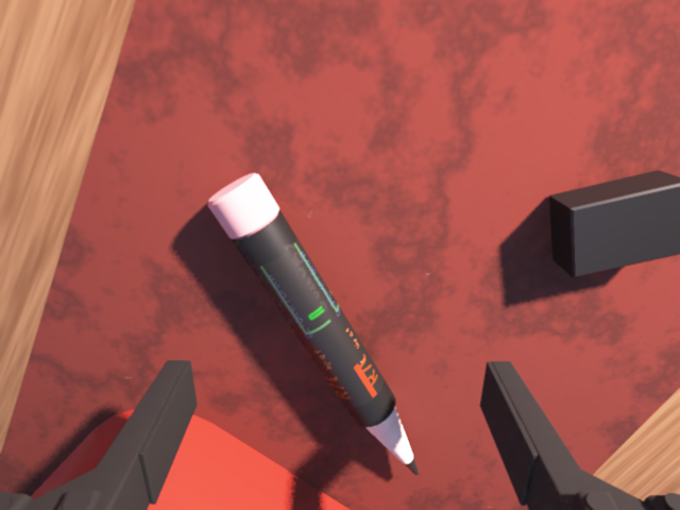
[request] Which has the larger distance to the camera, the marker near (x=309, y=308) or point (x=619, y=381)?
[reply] I'd go with point (x=619, y=381).
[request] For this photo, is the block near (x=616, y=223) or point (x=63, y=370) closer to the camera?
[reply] The block near (x=616, y=223) is nearer the lens.
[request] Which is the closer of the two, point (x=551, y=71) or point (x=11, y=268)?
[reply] Point (x=551, y=71) is closer to the camera.
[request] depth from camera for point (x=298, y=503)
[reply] Depth: 18.4 cm.
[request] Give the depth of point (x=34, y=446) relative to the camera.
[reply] Approximately 18.4 cm.
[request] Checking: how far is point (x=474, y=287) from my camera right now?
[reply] The camera is 16.0 cm from point (x=474, y=287).
